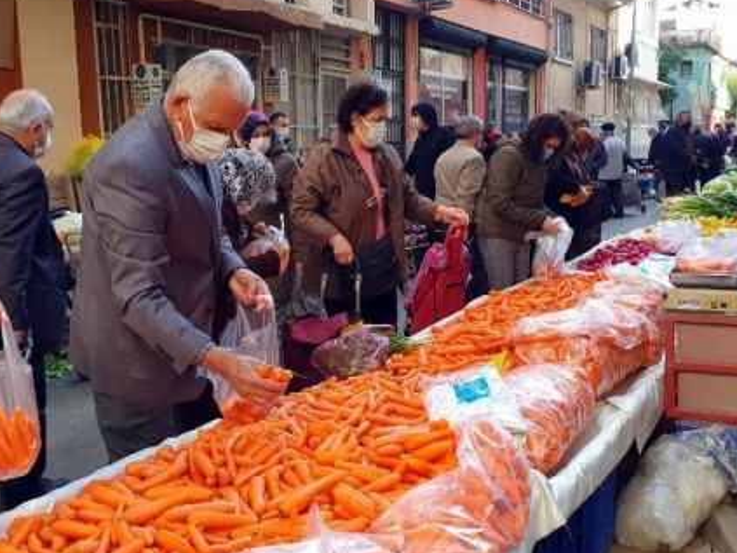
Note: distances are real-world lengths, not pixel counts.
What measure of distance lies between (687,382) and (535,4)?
19823 mm

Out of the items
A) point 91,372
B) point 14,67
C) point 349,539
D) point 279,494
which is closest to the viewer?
point 349,539

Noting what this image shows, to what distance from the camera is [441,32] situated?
54.4 ft

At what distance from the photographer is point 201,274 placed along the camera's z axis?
2825mm

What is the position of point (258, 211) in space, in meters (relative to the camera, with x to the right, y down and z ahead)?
(-0.82, -0.48, 6.06)

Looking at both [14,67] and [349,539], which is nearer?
[349,539]

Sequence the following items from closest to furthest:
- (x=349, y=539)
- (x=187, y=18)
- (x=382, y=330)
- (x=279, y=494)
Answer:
(x=349, y=539), (x=279, y=494), (x=382, y=330), (x=187, y=18)

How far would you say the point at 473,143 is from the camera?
7.39 metres

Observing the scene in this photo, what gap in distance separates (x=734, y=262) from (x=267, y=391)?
2686 millimetres

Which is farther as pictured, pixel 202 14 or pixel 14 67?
pixel 202 14

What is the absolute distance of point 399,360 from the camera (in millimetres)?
3778

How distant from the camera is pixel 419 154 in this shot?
378 inches

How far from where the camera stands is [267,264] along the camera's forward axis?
3.96m

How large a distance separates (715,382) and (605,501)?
96cm

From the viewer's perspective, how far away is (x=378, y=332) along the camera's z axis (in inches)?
167

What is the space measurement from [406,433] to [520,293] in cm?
273

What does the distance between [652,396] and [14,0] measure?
23.7ft

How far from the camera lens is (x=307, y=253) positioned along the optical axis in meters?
4.81

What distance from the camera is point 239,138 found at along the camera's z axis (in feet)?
20.6

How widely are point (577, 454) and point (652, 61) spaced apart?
36.4 meters

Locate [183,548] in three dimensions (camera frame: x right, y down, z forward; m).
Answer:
(-0.46, 0.67, 2.00)

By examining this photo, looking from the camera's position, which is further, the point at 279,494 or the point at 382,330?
the point at 382,330

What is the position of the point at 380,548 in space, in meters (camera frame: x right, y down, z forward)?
(0.03, 0.64, 1.90)
